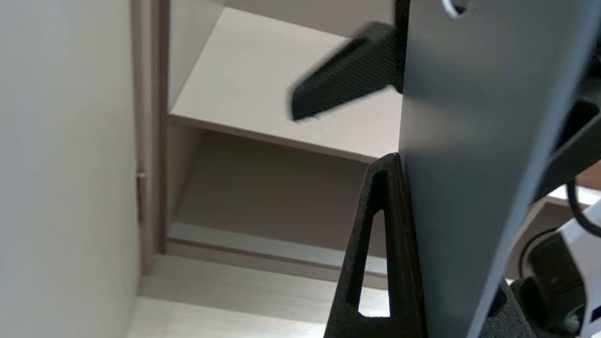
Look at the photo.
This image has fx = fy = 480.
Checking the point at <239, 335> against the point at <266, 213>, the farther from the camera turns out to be the point at <266, 213>.
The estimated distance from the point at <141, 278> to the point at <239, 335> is twenty-five centimetres.
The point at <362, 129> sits ninety-eight centimetres from the camera.
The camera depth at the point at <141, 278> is one hundred seven centimetres.
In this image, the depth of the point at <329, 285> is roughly one hundred fourteen centimetres.
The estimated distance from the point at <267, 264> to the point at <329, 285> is sixteen centimetres.
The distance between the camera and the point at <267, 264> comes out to one hundred thirteen centimetres.
